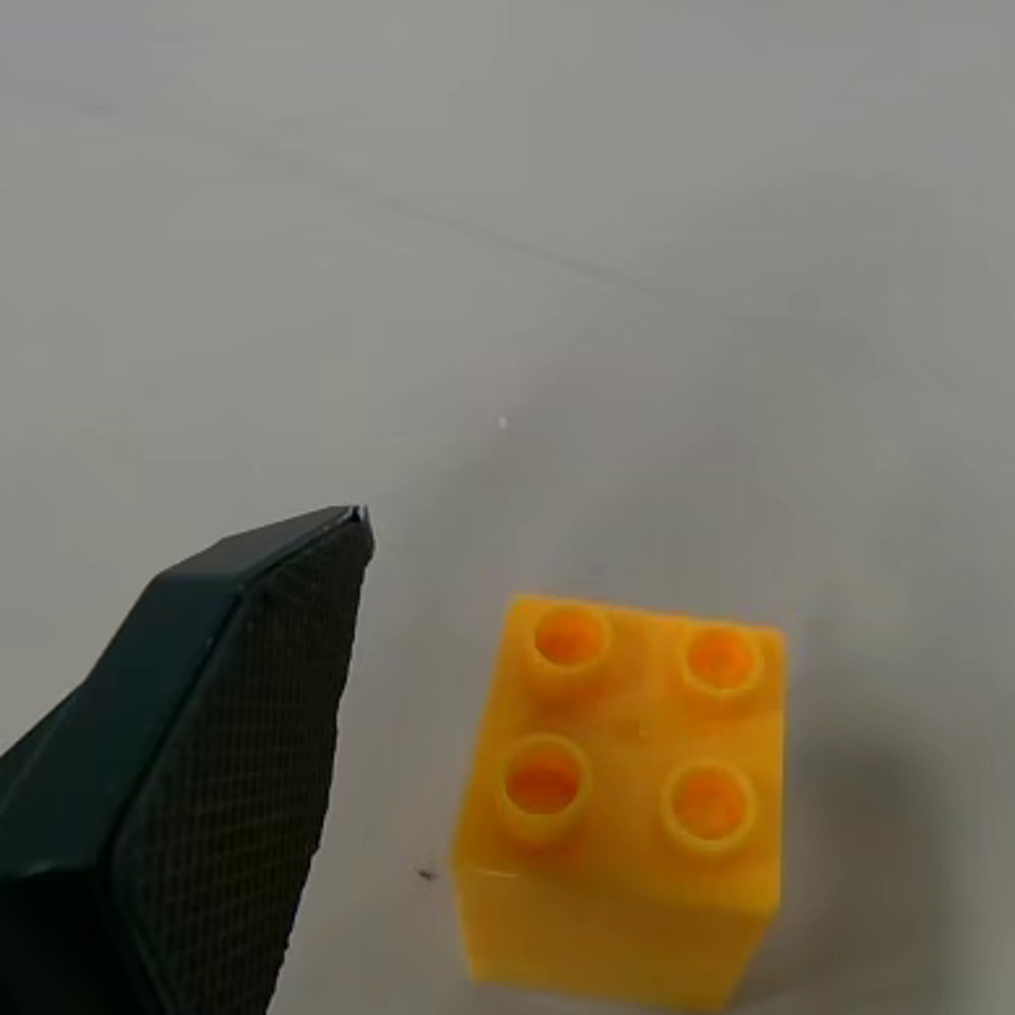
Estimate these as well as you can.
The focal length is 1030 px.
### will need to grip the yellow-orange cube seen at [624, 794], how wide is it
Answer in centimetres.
About 3 centimetres.

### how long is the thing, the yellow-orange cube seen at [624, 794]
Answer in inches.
2 inches end to end.

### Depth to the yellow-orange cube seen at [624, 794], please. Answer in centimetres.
About 11 centimetres.

